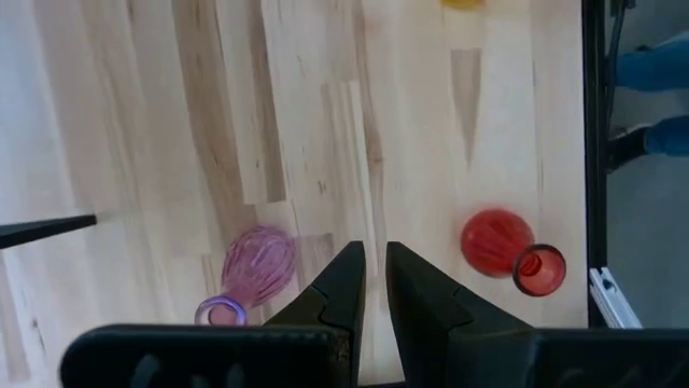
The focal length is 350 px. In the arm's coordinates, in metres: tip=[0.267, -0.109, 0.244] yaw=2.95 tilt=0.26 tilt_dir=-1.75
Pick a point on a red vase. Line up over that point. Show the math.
Red vase: at (501, 251)
Going straight down, the gripper lands at: (358, 194)
Error right in the image ≈ 0.135 m
Error up in the image ≈ -0.052 m
Image right, in the arm's axes = (cos(yaw), sin(yaw)) = (cos(2.95), sin(2.95)) = (-0.982, 0.190)
Image up, in the arm's axes = (-sin(yaw), cos(yaw)) = (-0.190, -0.982)
Move = error right · image right + error up · image up = 0.135 · (-0.982, 0.190) + (-0.052) · (-0.190, -0.982) = (-0.123, 0.077) m
Goal = tip + move = (0.267, -0.109) + (-0.123, 0.077) = (0.144, -0.032) m
Length of the move = √((-0.123)² + 0.077²) = 0.145 m
Lined up before moving (within 0.02 m)? 0.145 ≥ 0.02, so no
